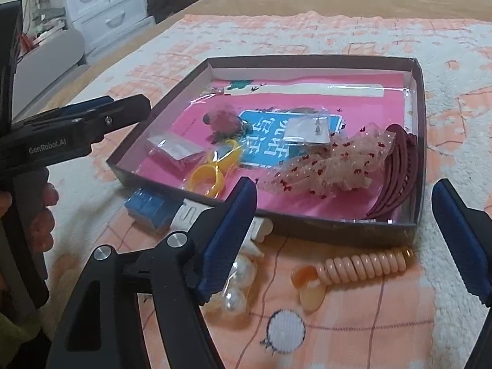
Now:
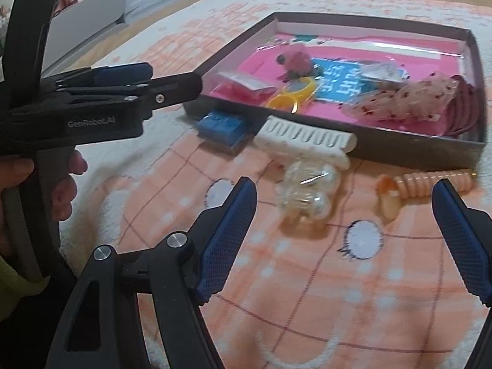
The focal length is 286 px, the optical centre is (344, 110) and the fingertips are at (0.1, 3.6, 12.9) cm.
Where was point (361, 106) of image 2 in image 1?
[280, 180]
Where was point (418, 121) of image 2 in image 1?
[344, 192]
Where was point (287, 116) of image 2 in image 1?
[201, 199]
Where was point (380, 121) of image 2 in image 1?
[299, 197]
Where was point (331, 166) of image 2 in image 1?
[243, 256]
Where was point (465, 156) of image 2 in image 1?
[396, 236]
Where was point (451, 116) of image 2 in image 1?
[388, 176]
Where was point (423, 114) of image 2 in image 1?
[349, 185]
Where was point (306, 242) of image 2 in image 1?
[229, 333]
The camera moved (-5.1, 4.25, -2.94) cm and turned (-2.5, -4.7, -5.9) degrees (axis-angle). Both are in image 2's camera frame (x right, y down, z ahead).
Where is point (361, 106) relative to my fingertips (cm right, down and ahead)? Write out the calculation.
Match in image 1: (280, 180)
Lens distortion: small
Corrected for the turn = (280, 180) rotated by (2.5, 4.7, 5.9) degrees = (299, 160)
Disparity in x = 299 - 361 = -62 px
Pixels from centre = 299 - 344 = -45 px
Depth = (focal length * move right - pixels from centre * move ahead) / disparity = (286 * (-5.1) - (-45) * (-2.94)) / (-62) = (-1458.6 - 132.3) / (-62) = -1590.9 / (-62) = 25.7 cm
Right of the camera = (x - centre x) * depth / focal length = (361 - 344) * 25.7 / 286 = 1.5 cm
Down from the camera = (y - centre y) * depth / focal length = (106 - 110) * 25.7 / 286 = -0.4 cm
Offset = (right, down, depth) - fingertips = (1.5, -0.4, 25.7) - (0.1, 3.6, 12.9) = (1.4, -4.0, 12.8) cm
Between the fingers? no
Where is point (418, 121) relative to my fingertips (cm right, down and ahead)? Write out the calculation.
Match in image 1: (344, 192)
Lens distortion: small
Corrected for the turn = (344, 192) rotated by (2.5, 4.7, 5.9) degrees = (360, 180)
Disparity in y = 180 - 121 = 59 px
Pixels from centre = 180 - 110 = 70 px
Depth = (focal length * move down - pixels from centre * move ahead) / disparity = (286 * 4.25 - 70 * (-2.94)) / 59 = (1215.5 - (-205.8)) / 59 = 1421.3 / 59 = 24.1 cm
Right of the camera ≈ 6.5 cm
Down from the camera ≈ 1.0 cm
Offset = (right, down, depth) - fingertips = (6.5, 1.0, 24.1) - (0.1, 3.6, 12.9) = (6.4, -2.6, 11.2) cm
Between the fingers? no
